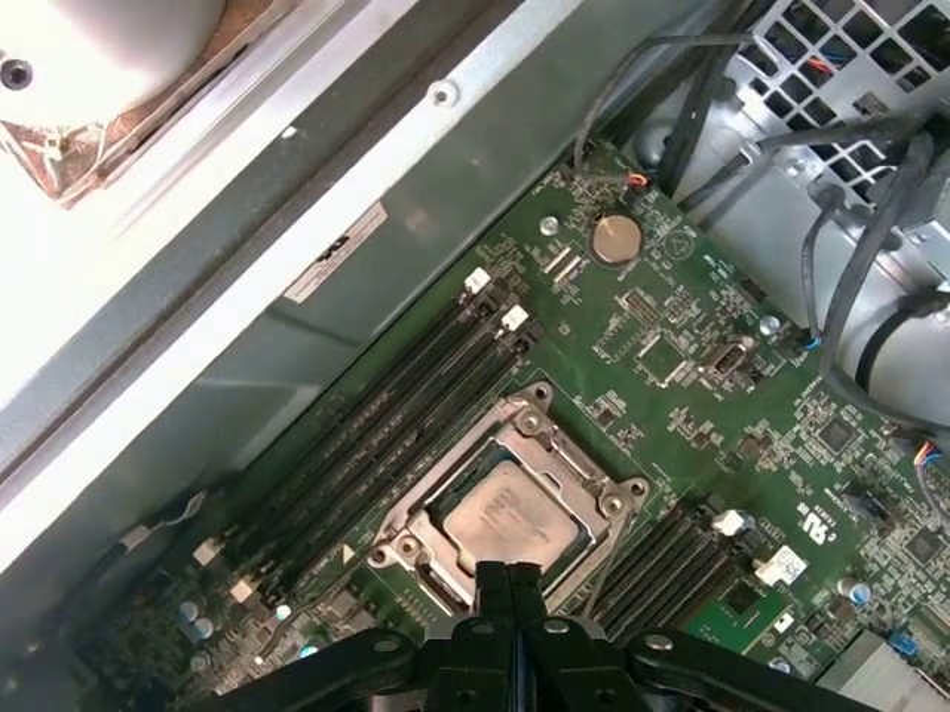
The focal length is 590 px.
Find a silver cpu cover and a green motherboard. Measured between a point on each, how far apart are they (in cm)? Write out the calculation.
Silver cpu cover: at (515, 493), depth ~ 23.3 cm
Green motherboard: at (688, 386), depth ~ 24.4 cm
Difference across the image ~ 8.3 cm
Depth difference = 24.4 - 23.3 = 1.1 cm
Straight-line distance = sqrt(difference across the image**2 + depth difference**2) = sqrt(8.3**2 + 1.1**2) = 8.4 cm
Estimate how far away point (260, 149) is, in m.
0.094
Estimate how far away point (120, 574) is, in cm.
20.8
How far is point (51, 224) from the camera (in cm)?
26.8
